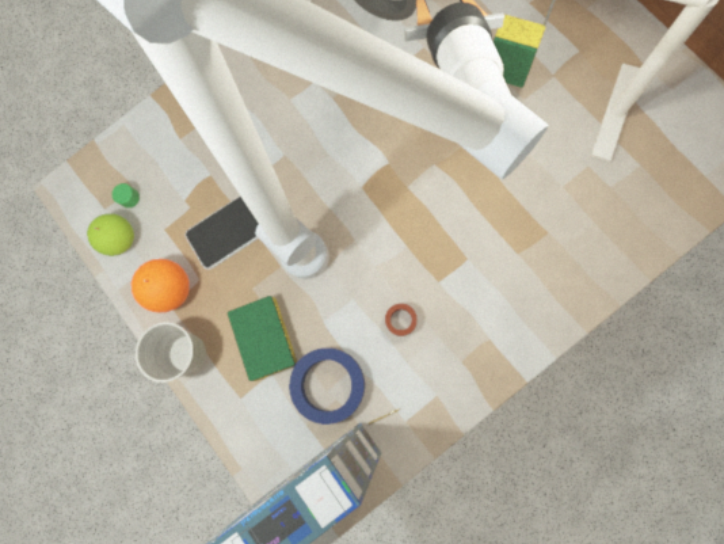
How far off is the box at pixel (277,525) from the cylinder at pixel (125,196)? Roughly 0.60 meters
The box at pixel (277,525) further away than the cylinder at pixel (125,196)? No
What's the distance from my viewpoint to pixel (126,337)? Roughly 1.46 meters
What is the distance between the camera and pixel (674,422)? Roughly 1.27 meters
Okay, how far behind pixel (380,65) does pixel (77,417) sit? Roughly 1.09 meters
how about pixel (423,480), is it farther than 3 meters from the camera No
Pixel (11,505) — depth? Roughly 1.41 meters
